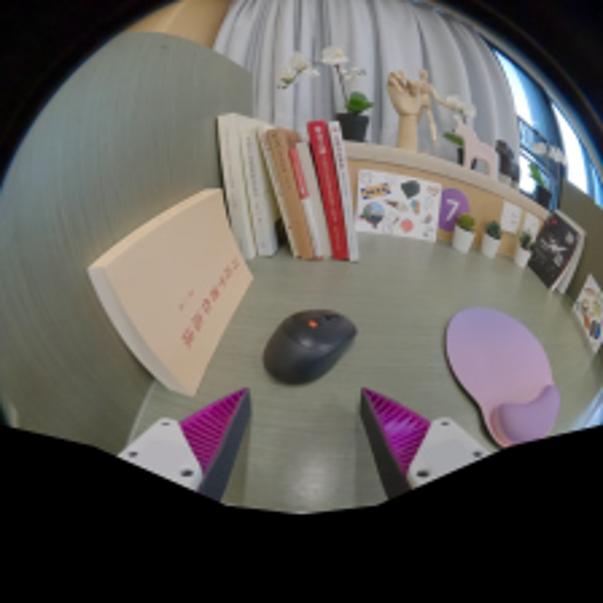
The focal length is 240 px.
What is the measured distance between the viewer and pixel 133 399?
0.172m

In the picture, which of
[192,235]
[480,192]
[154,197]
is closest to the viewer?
[154,197]

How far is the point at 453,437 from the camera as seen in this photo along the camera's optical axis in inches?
2.91

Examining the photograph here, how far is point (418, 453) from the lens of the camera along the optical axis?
0.072 m

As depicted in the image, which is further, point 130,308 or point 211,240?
point 211,240

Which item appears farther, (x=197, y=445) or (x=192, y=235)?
(x=192, y=235)

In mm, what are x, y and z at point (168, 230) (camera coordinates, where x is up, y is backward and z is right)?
(67, -191, -127)

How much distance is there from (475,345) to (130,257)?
38.5 cm

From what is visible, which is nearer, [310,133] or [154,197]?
[154,197]

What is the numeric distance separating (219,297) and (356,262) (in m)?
0.250

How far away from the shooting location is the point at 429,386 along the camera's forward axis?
0.689 ft

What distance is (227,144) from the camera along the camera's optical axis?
11.35 inches

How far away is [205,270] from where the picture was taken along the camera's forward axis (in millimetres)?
256

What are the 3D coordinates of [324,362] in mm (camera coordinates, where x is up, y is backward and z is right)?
(-57, -214, 21)

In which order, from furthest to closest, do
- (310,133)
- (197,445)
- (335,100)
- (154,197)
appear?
(335,100), (310,133), (154,197), (197,445)

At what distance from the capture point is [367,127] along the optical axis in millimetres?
449

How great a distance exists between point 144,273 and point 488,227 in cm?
71.2

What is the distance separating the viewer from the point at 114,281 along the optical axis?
130 mm

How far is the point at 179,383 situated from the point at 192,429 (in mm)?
120

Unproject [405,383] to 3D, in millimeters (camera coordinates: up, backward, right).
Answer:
(-85, -216, 106)

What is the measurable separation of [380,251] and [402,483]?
0.442 m

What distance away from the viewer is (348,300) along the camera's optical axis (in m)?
0.326

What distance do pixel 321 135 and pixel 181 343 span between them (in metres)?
0.332
